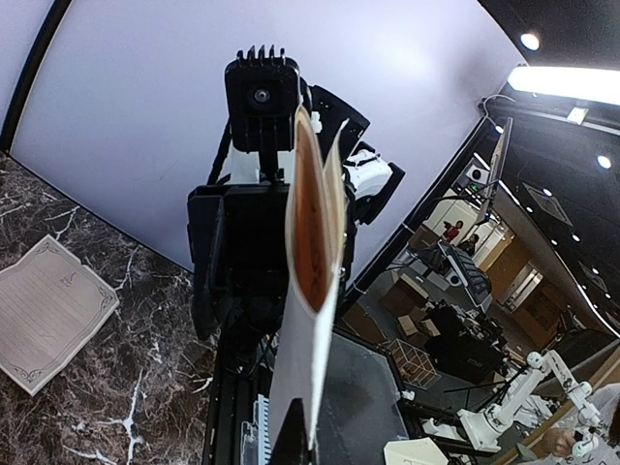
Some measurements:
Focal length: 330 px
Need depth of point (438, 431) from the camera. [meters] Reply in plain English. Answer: The distance from the camera to point (438, 431) is 0.713 meters.
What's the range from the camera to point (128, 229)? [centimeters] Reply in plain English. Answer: From the lens, point (128, 229) is about 74.2 centimeters away.
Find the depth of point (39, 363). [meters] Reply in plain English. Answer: In this image, the depth of point (39, 363) is roughly 0.315 meters.
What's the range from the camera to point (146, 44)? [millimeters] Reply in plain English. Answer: The camera is separated from point (146, 44) by 591 millimeters.
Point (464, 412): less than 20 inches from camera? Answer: Nope
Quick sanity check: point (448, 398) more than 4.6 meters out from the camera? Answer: Nope
